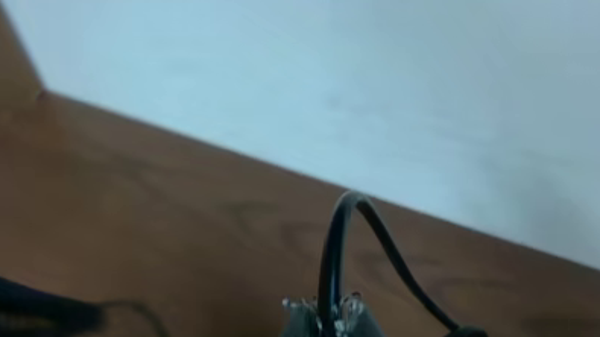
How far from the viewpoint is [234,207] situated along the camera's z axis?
70.8cm

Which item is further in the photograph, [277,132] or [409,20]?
[277,132]

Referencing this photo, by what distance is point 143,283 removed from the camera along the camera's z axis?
62.4 cm

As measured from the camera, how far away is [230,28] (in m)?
0.635

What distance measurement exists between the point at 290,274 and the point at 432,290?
0.172 meters

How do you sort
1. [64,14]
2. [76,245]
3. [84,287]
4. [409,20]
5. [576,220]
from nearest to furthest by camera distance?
1. [409,20]
2. [576,220]
3. [84,287]
4. [76,245]
5. [64,14]

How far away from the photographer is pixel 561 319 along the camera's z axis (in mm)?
529

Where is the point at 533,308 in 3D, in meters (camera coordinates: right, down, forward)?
(0.265, 0.159, 0.542)

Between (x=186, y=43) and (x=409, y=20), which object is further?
(x=186, y=43)

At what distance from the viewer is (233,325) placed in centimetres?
56.6

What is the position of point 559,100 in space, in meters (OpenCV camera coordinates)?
(0.253, -0.066, 0.467)

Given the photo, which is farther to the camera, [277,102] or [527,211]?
[277,102]

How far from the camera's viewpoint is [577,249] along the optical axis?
570mm

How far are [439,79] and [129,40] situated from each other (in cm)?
48.1

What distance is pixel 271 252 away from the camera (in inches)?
25.25

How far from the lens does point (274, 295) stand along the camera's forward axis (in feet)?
1.939

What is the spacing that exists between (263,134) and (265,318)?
27.9 centimetres

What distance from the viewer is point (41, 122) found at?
91.7cm

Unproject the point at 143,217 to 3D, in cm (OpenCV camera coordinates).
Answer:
(-22.1, 7.0, 70.9)

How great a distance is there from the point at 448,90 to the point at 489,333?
0.883 ft

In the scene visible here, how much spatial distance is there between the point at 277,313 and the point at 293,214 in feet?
0.510

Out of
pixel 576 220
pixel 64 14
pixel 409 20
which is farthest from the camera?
pixel 64 14

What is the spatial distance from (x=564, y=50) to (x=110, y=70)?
68.8 centimetres
